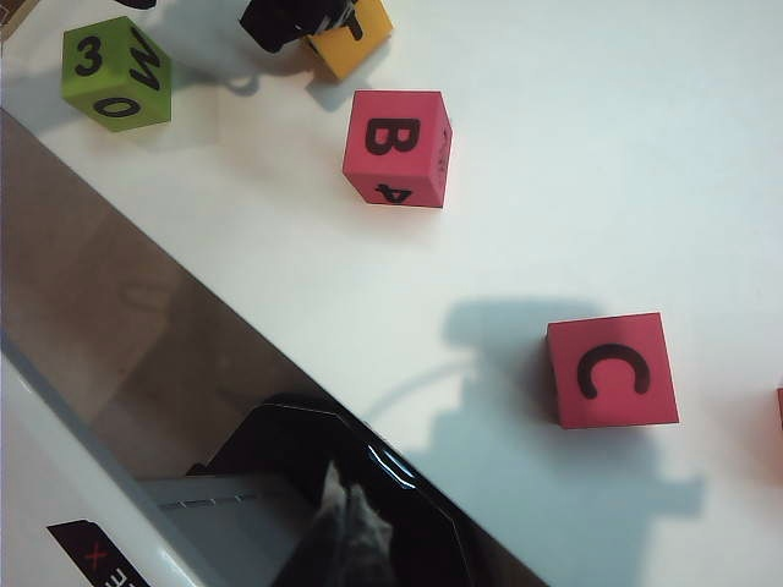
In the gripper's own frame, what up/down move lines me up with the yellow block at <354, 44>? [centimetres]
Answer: Up by 2.9 cm.
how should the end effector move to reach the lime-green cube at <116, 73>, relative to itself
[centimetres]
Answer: Left by 18.1 cm, up by 1.2 cm, forward by 31.8 cm.
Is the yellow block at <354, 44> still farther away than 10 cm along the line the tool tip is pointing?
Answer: Yes.
